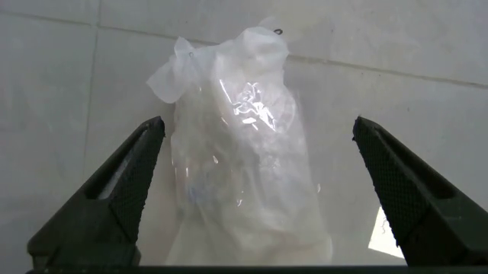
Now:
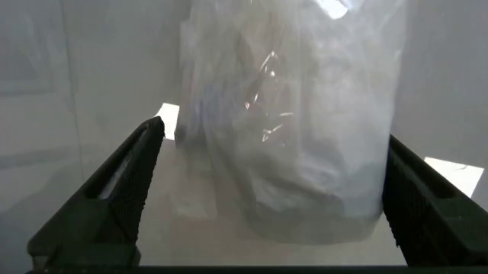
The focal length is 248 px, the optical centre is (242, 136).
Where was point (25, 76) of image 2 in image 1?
[46, 150]
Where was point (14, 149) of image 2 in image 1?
[15, 210]
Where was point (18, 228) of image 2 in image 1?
out of view
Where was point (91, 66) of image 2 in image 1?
[109, 149]
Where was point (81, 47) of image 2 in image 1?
[104, 134]
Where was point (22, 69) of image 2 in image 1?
[45, 145]
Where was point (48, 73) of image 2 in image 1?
[69, 150]
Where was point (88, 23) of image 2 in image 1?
[114, 118]
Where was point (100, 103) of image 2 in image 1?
hidden
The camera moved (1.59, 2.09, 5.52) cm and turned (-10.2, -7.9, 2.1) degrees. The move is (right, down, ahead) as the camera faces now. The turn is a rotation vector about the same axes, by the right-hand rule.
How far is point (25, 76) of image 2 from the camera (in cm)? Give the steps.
In image 1: (46, 150)
Lens distortion: too large to triangulate
Depth by eye ≈ 16.9 cm
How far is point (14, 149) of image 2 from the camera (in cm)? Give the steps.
In image 1: (15, 210)
Lens distortion: too large to triangulate
Depth by eye ≈ 19.7 cm
